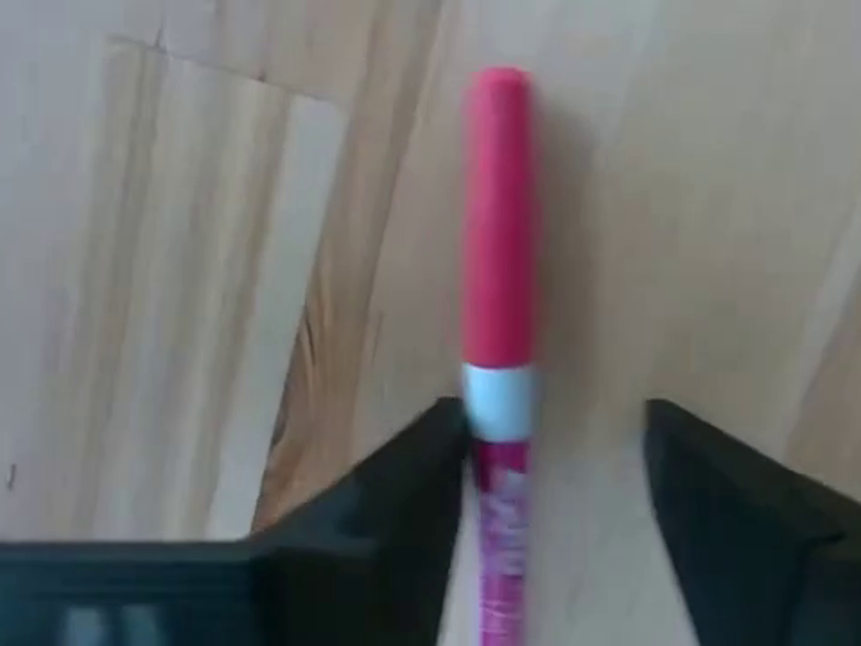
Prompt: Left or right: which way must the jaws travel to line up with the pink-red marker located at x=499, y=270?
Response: left

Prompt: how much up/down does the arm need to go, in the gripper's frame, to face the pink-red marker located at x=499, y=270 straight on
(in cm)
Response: up by 3.8 cm

